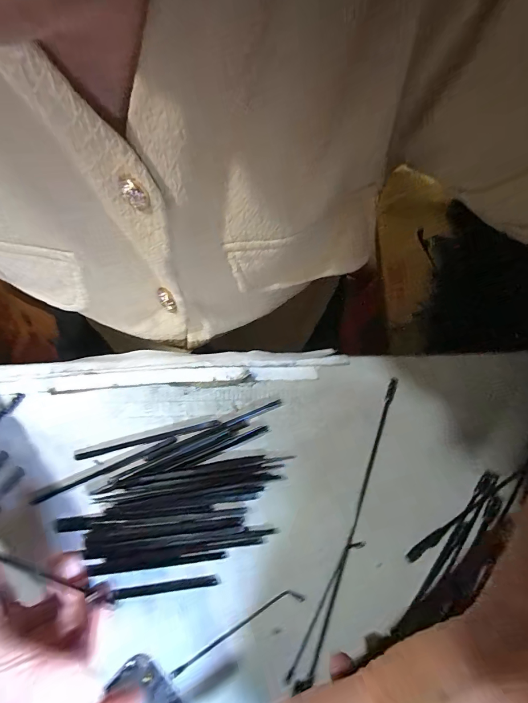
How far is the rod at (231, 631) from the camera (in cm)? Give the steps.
Opposite edges: (170, 673), (301, 594)
Actual span: about 9.2 cm
Span in the image = sqrt((301 - 170)^2 + (673 - 594)^2) = 153 px
Focal length: about 340 px
Distance from the camera = focal length * actual span / span in the image = 340 * 9.2 / 153 = 20.4 cm
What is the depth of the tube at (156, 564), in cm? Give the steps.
Opposite edges: (87, 570), (226, 553)
Actual span: about 8.7 cm
Span in the image = sqrt((226 - 87)^2 + (570 - 553)^2) = 140 px
Distance from the camera = focal length * actual span / span in the image = 340 * 8.7 / 140 = 21.1 cm
